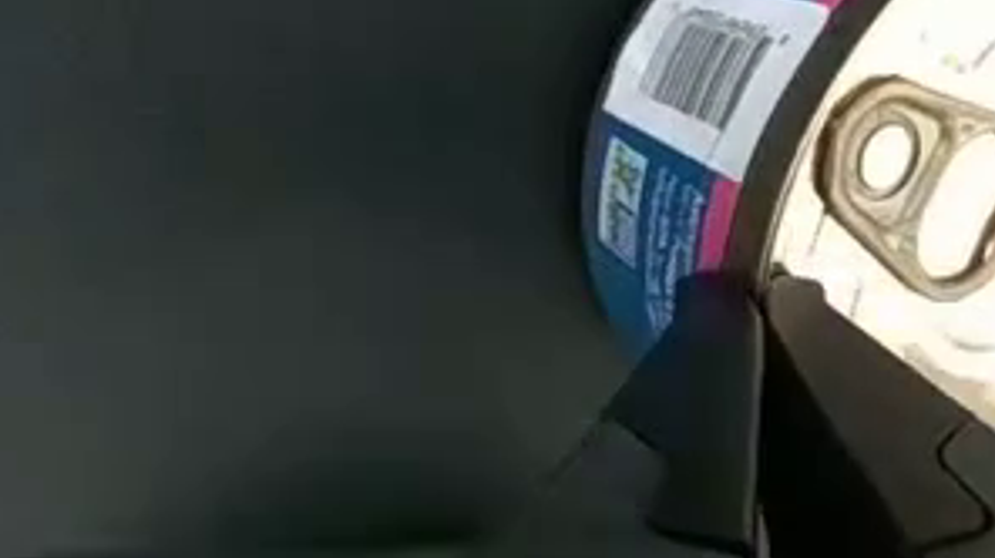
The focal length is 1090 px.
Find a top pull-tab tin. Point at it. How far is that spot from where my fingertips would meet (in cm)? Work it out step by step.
Where the fingertips would meet: pixel (745, 343), depth ~ 11.0 cm
Top pull-tab tin: pixel (899, 129), depth ~ 12.7 cm
Ahead = object depth - fingertip depth = 12.7 - 11.0 = 1.7 cm
Right of the fingertips ~ 1.9 cm
Down from the fingertips ~ -2.2 cm
Distance = sqrt(ahead**2 + right**2 + down**2) = sqrt(1.7**2 + 1.9**2 + (-2.2)**2) = 3.4 cm
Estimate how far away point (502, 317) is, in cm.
14.1
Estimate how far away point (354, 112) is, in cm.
12.5
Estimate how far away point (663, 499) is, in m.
0.064
